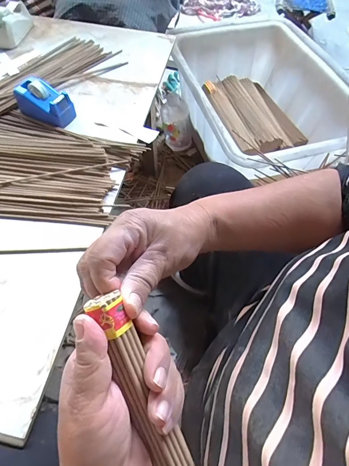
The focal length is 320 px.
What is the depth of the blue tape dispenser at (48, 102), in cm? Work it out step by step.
Opposite edges: (15, 86), (73, 120)
True span ≈ 12.1 cm
Apparent span = √((73 − 15)² + (120 − 86)²) = 67 px
Depth = focal length × true span / apparent span = 320 × 12.1 / 67 = 57.8 cm
